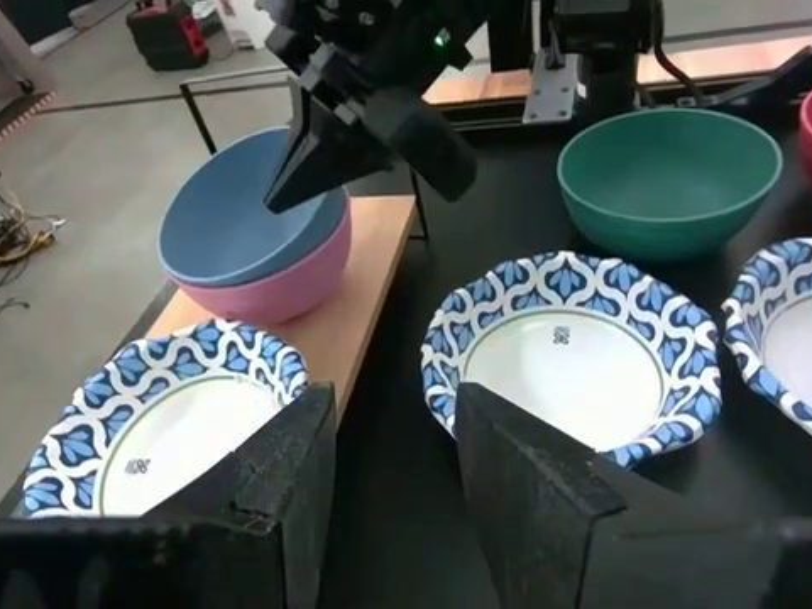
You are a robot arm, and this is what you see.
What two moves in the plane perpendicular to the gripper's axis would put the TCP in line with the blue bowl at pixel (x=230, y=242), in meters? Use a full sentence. In the end effector's frame, pointing the fingers straight at the blue bowl at pixel (x=230, y=242) calls for a shift of 0.104 meters to the left and 0.044 meters down.
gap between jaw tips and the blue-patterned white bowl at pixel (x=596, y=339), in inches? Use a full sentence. Right now, the blue-patterned white bowl at pixel (x=596, y=339) is 13.3 inches from the gripper tips.
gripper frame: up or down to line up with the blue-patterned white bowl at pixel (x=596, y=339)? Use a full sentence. In the gripper frame, the vertical direction toward the blue-patterned white bowl at pixel (x=596, y=339) is down.
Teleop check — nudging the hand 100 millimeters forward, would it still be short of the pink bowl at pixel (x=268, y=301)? Yes
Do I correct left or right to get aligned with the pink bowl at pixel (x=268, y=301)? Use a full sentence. Measured against the claw, the pink bowl at pixel (x=268, y=301) lies left.
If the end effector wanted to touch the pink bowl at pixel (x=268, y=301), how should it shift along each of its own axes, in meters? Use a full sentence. In the end effector's own frame, reaching the pink bowl at pixel (x=268, y=301) takes a move of 0.065 meters to the left, 0.068 meters down and 0.259 meters forward.
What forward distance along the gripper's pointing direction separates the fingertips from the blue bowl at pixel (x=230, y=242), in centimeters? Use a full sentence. Along where the gripper points, the separation between its tips and the blue bowl at pixel (x=230, y=242) is 33.6 centimeters.
